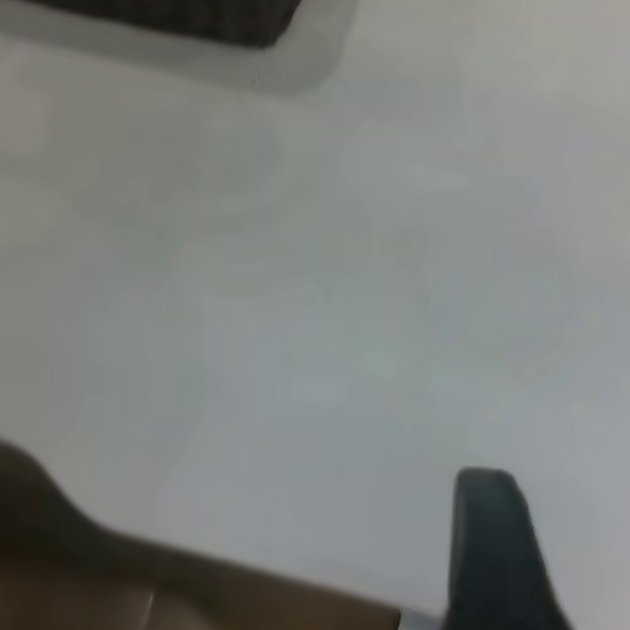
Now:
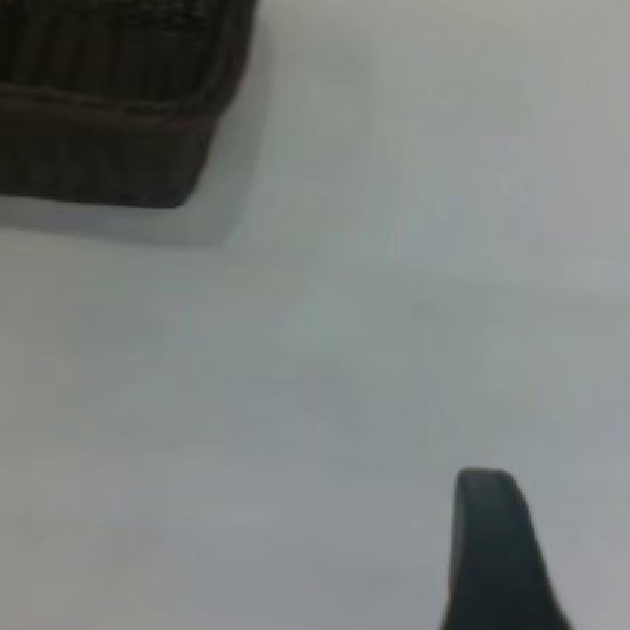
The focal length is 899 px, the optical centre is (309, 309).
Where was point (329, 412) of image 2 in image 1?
[404, 286]
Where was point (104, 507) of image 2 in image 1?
[168, 356]
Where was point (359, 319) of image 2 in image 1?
[447, 190]
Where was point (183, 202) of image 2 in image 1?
[273, 42]
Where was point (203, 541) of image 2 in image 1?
[263, 401]
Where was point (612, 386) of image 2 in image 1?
out of view
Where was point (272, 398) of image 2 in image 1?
[346, 264]
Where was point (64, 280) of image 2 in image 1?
[143, 117]
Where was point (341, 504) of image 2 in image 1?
[405, 381]
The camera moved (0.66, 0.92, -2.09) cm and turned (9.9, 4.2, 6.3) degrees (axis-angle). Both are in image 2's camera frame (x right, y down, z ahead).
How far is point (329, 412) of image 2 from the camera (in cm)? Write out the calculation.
In image 1: (404, 286)
Lens distortion: small
With the camera's turn undone = (404, 286) rotated by (-9.9, -4.2, -6.3) degrees = (344, 435)
Disparity in y = 435 - 412 = 23 px
Pixels from centre = 435 - 309 = 126 px
Depth = (focal length * move down - pixels from centre * move ahead) / disparity = (899 * 0.92 - 126 * (-2.09)) / 23 = (827.08 - (-263.34)) / 23 = 1090.42 / 23 = 47.4 cm
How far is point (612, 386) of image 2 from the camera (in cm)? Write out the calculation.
In image 1: out of view, so can't triangulate
Depth by eye: about 48.5 cm
